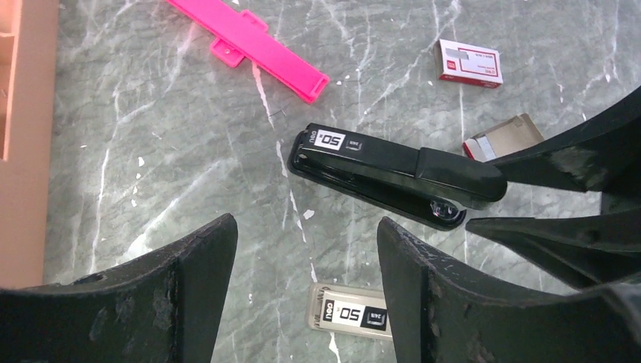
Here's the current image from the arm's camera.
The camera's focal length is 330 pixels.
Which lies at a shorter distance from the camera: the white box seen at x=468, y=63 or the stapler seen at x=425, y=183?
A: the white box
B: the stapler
B: the stapler
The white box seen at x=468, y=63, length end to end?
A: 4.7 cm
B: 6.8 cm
B: 6.8 cm
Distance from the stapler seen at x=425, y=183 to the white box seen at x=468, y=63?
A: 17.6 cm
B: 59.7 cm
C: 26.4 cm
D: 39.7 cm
A: 17.6 cm
